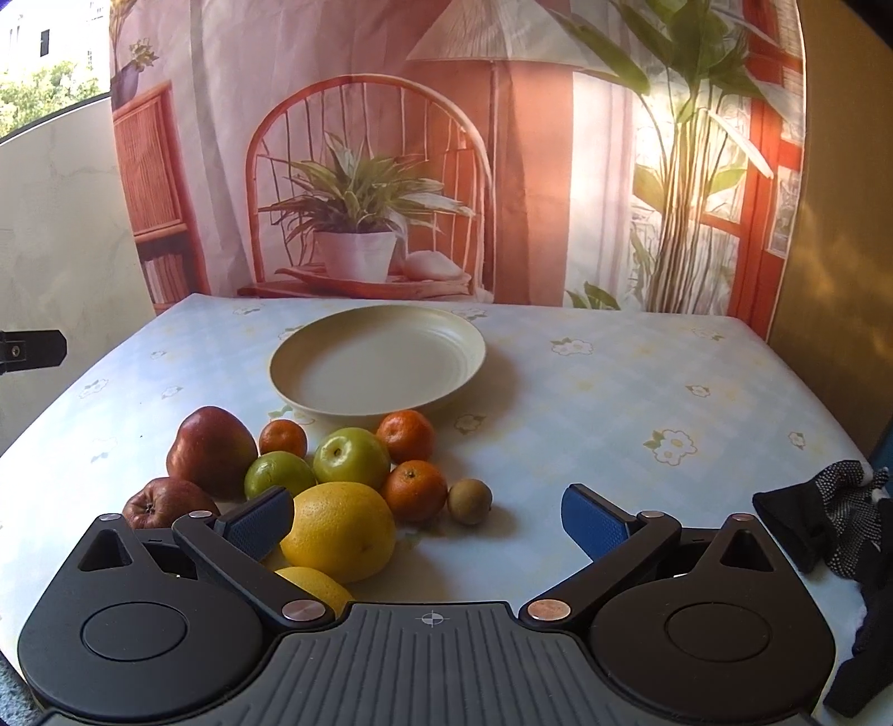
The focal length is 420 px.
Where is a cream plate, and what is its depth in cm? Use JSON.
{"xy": [361, 364], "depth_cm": 39.4}
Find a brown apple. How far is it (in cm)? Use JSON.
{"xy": [212, 452], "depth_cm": 23.2}
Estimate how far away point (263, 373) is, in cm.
40.0
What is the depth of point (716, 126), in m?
0.39
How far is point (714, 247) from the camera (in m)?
0.49
